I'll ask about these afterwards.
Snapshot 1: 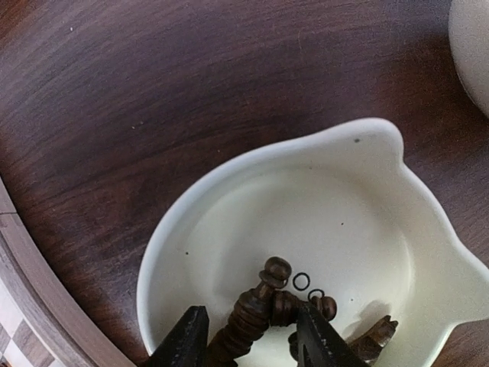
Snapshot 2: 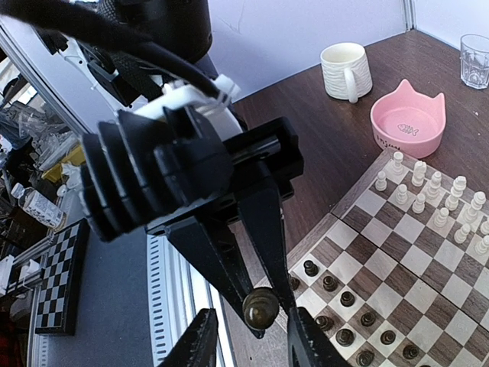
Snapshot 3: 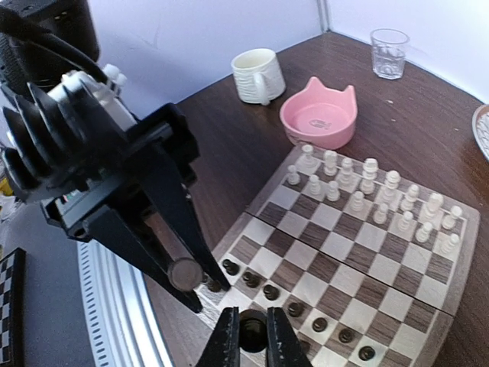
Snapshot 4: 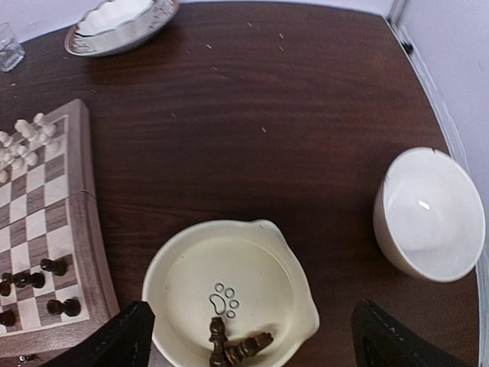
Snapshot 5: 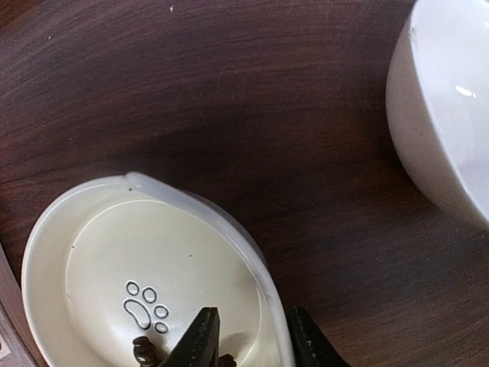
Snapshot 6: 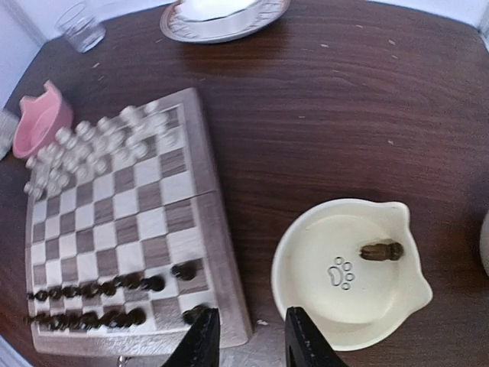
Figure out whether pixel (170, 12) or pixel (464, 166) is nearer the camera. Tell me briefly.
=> Pixel (464, 166) sits closer.
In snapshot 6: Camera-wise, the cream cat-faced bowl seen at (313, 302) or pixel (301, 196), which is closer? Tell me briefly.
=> The cream cat-faced bowl seen at (313, 302), by the look of it.
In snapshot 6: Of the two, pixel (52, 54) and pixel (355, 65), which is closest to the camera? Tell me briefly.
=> Pixel (355, 65), I think.
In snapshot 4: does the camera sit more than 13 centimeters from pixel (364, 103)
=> yep
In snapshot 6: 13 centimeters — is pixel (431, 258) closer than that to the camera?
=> nope
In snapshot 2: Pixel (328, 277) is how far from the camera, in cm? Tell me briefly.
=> Its depth is about 25.4 centimeters.
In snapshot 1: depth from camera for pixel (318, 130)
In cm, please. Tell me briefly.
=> I'd estimate 11.9 centimeters.
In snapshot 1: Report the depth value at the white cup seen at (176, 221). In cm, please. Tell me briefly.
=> Close to 8.3 centimeters.
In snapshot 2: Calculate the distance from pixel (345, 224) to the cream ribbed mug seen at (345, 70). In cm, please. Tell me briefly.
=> It comes to 28.1 centimeters.
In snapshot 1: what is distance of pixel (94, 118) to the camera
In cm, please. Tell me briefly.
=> That's 12.4 centimeters.
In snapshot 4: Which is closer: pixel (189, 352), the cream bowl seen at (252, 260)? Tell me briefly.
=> It's pixel (189, 352).
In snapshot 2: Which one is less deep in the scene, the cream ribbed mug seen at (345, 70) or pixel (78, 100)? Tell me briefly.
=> I'd say the cream ribbed mug seen at (345, 70).
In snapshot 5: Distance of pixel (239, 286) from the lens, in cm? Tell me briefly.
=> The camera is 10.9 centimeters from pixel (239, 286).
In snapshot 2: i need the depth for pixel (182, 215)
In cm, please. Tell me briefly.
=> Pixel (182, 215) sits about 12.3 centimeters away.
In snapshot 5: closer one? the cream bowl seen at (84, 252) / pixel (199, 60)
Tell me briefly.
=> the cream bowl seen at (84, 252)
